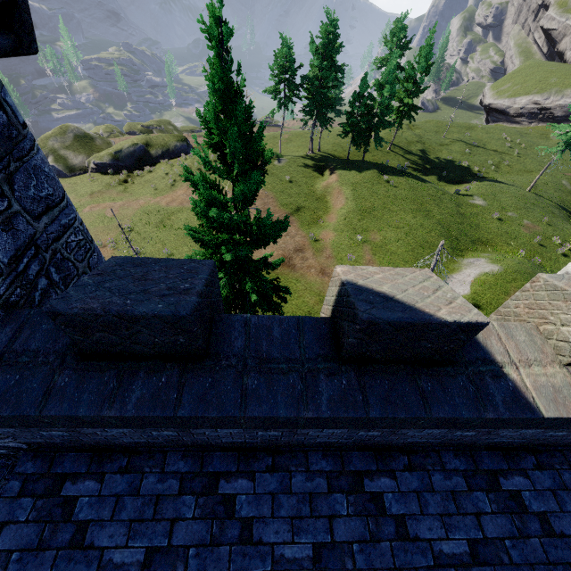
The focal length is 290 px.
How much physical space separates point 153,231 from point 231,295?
18.8m

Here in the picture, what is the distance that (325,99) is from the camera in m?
32.1

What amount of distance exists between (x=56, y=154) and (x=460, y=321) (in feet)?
161

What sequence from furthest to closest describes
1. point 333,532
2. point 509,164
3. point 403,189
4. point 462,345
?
point 509,164, point 403,189, point 333,532, point 462,345

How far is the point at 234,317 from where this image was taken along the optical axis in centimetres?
385

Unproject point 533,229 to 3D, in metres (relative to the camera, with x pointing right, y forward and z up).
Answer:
(23.58, 27.19, 5.31)

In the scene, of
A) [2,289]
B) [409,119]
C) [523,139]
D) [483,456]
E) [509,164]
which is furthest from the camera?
[523,139]

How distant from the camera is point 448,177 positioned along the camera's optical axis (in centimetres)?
3688

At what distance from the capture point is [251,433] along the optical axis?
3.66 m

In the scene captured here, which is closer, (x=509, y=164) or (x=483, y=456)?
(x=483, y=456)

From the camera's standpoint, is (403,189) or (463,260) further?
(403,189)

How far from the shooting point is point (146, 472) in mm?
4094

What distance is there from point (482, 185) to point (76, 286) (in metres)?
41.3

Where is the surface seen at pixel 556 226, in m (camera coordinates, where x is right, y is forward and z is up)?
(26.99, 28.45, 5.91)

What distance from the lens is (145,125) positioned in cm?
5734

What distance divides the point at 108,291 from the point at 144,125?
2695 inches

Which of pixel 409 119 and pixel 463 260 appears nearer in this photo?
pixel 463 260

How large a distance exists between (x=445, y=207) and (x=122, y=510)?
32008mm

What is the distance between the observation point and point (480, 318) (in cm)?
291

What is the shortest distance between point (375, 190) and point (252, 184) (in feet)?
80.3

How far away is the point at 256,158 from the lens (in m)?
8.24

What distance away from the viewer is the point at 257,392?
3.24 meters

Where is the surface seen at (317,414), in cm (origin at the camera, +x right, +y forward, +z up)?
(35, 314, -142)
